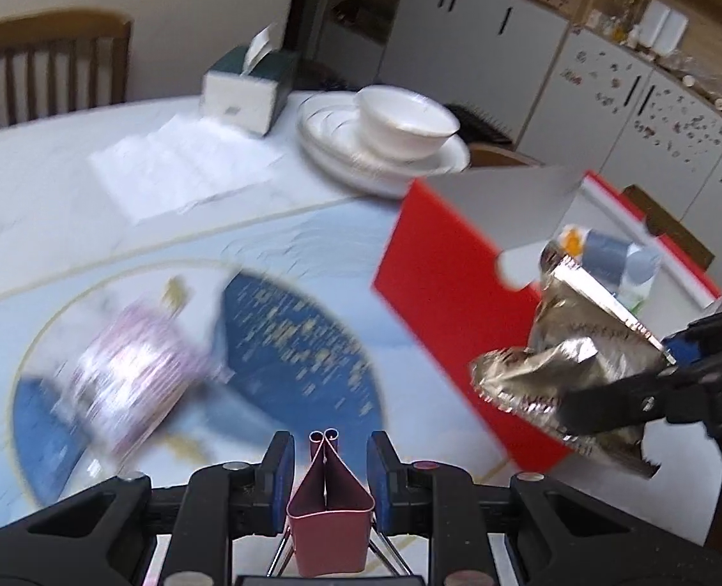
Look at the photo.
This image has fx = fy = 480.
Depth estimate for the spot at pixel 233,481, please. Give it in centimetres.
9.7

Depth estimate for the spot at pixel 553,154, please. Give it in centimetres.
198.4

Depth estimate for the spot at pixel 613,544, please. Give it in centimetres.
6.2

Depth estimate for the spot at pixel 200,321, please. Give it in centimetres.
32.9

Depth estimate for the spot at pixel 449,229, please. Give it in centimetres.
32.1

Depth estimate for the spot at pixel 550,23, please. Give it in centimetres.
177.4

